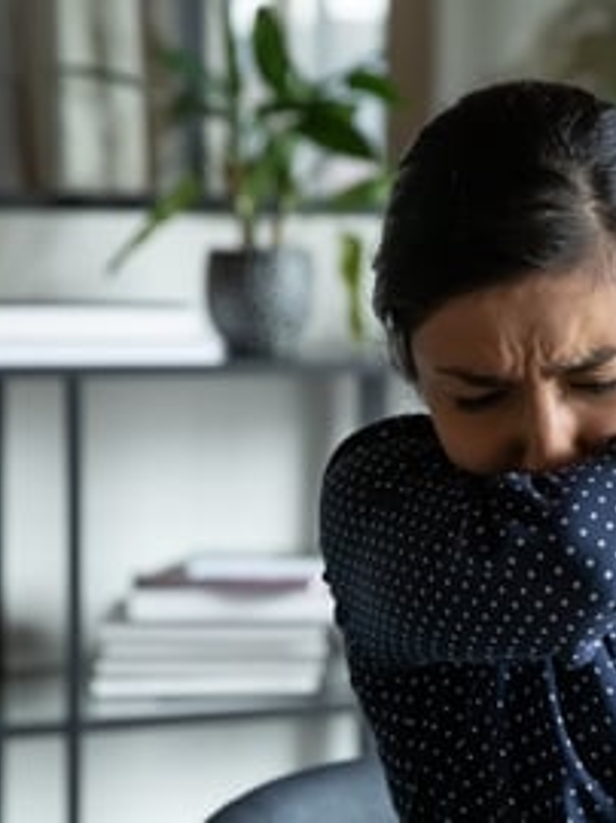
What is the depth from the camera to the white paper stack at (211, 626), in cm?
258.0
